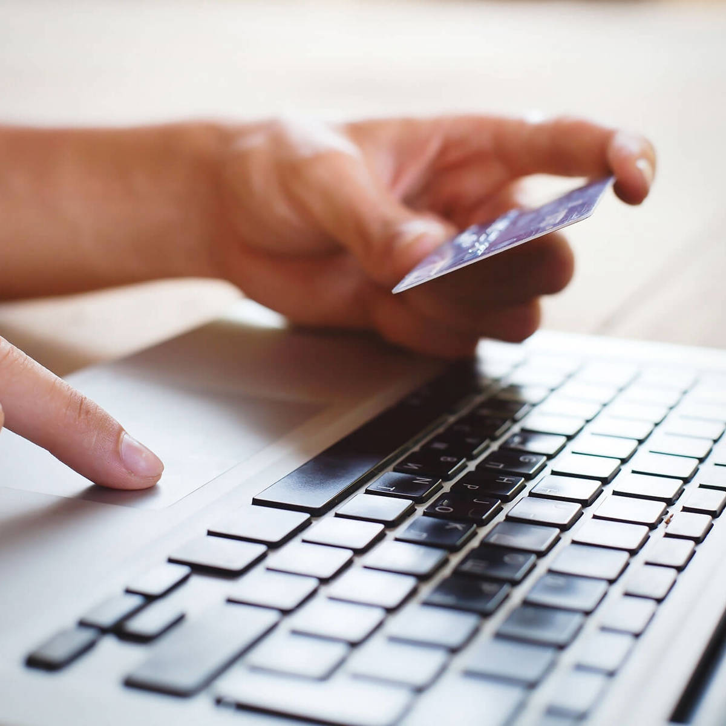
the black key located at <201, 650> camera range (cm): 34.5
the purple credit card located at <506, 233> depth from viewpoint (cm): 49.4
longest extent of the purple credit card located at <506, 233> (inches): 3.0
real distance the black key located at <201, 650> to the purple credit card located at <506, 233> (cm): 19.9
